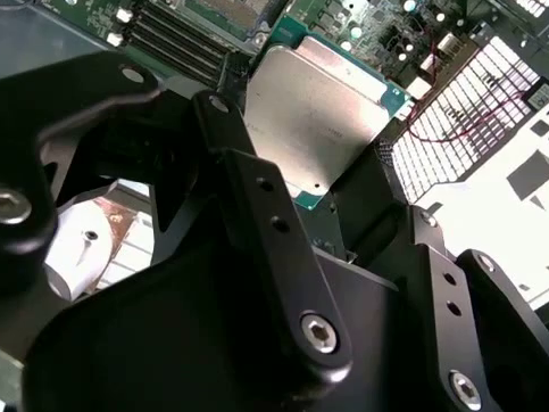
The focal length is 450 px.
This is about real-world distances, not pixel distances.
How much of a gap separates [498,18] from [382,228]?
0.832 feet

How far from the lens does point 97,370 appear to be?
57 mm

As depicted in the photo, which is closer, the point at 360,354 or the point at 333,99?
the point at 360,354

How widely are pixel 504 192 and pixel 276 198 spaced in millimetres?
434

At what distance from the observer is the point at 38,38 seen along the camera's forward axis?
34.9 centimetres

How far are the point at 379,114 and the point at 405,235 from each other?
0.167 feet

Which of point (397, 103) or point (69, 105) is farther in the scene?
point (397, 103)

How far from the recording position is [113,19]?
0.337m

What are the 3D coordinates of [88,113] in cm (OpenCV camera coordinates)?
(-3.7, -1.8, 8.9)

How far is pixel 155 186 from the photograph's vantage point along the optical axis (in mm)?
113

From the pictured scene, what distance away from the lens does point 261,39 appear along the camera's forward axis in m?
0.349

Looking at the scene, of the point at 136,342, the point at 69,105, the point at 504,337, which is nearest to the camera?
the point at 136,342

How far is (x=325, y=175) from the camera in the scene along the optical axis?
164 mm

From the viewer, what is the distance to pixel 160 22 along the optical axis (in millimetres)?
344

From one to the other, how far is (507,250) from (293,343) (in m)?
0.516

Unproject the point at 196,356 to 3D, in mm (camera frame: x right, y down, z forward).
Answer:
(-11, 22, 65)

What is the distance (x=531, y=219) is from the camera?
0.477 metres

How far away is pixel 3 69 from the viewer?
0.372 m

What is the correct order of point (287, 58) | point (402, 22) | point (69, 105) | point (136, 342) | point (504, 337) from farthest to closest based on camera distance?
point (402, 22) > point (287, 58) > point (504, 337) > point (69, 105) > point (136, 342)

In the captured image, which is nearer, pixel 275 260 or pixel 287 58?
pixel 275 260

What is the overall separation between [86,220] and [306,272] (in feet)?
1.448

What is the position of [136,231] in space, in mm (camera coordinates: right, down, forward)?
(-152, 28, 498)

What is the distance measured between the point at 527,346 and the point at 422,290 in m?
0.032
